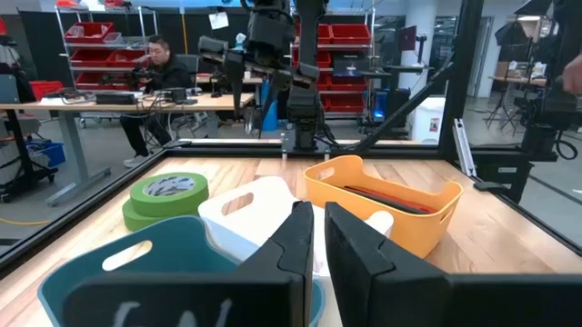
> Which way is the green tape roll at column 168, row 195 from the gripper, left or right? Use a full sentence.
Horizontally, the green tape roll at column 168, row 195 is offset from the gripper to the left.
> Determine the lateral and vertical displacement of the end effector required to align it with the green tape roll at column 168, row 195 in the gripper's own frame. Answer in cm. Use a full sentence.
To line the gripper up with the green tape roll at column 168, row 195 in its own frame, it should move 20.2 centimeters left and 14.0 centimeters down.
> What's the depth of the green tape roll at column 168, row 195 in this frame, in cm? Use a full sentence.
Seen from the camera, the green tape roll at column 168, row 195 lies at a depth of 44.8 centimeters.
